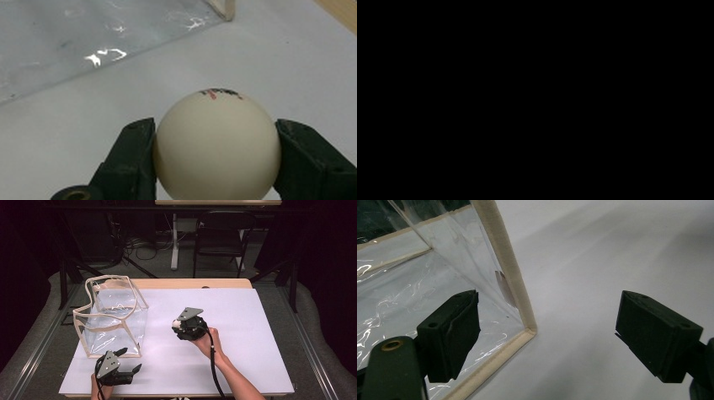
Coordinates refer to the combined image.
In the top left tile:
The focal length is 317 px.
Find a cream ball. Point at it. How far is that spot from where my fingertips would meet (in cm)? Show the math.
Where the fingertips would meet: at (214, 143), depth ≈ 11.2 cm
Cream ball: at (218, 151), depth ≈ 7.2 cm
Ahead = object depth − fingertip depth = 7.2 − 11.2 = -4.0 cm
Right of the fingertips ≈ -0.2 cm
Down from the fingertips ≈ -0.1 cm
Straight-line distance = √(ahead² + right² + down²) = √((-4.0)² + (-0.2)² + (-0.1)²) = 4.0 cm
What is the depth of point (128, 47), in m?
0.277
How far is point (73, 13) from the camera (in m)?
0.288
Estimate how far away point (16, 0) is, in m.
0.286
